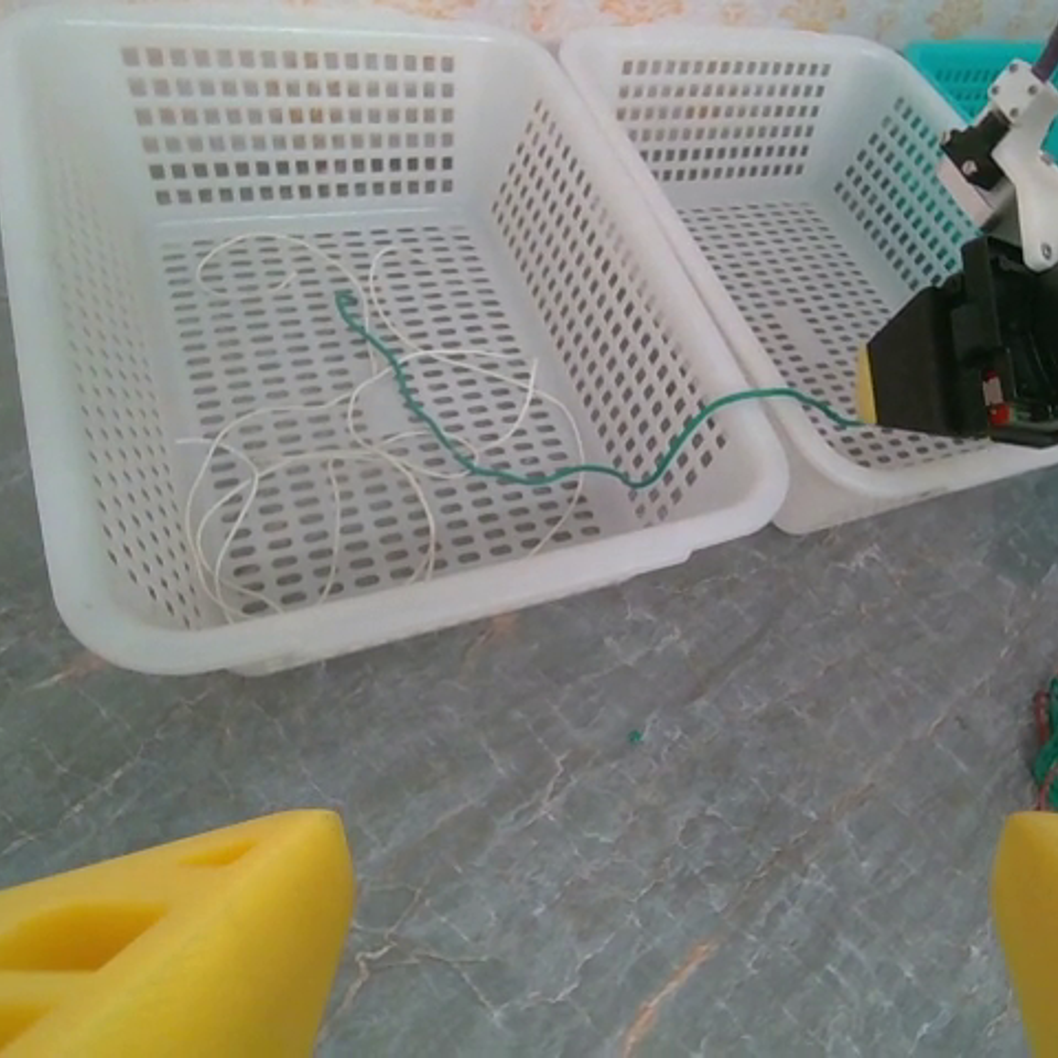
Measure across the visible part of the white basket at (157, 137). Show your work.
Physical span ≈ 26.3 cm
Opposite edges: (18, 358), (678, 269)
Apparent span = sqrt((678 - 18)^2 + (358 - 269)^2) = 666 px
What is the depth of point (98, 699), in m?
0.339
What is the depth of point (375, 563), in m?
0.396
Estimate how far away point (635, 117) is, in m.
0.555
